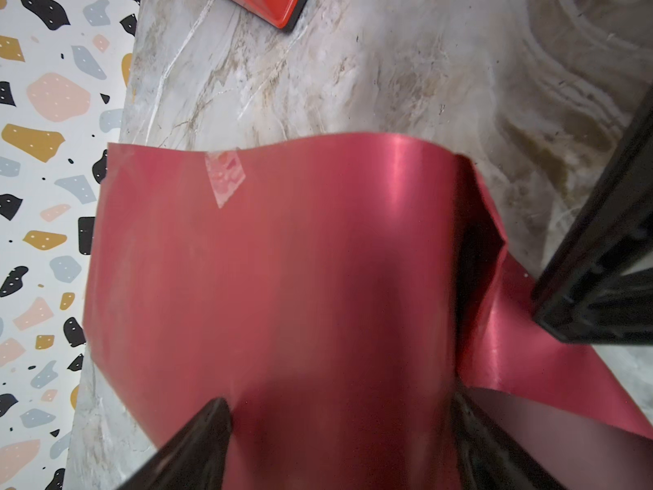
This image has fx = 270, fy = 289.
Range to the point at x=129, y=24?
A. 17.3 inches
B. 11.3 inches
A. 17.3 inches
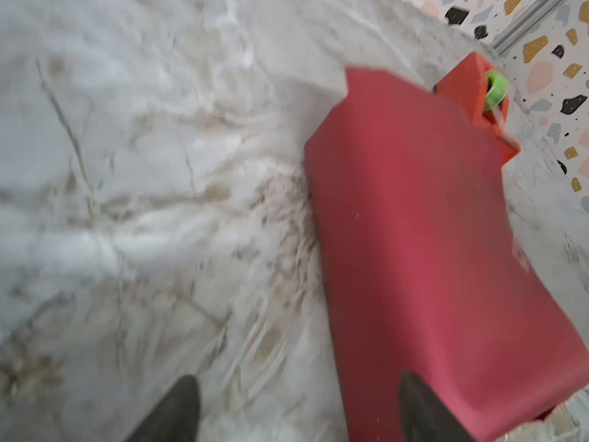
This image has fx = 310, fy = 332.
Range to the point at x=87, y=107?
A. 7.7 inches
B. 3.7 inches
A. 7.7 inches
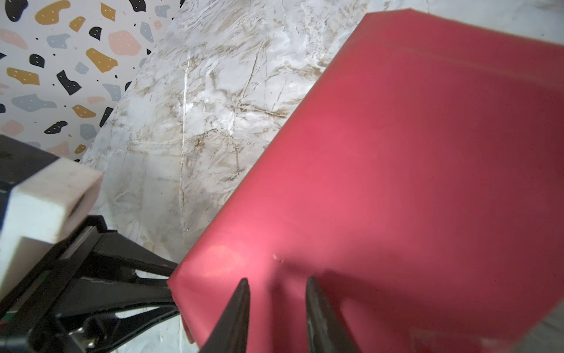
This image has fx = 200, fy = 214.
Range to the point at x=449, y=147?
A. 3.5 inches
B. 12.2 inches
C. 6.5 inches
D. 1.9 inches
A. 3.5 inches
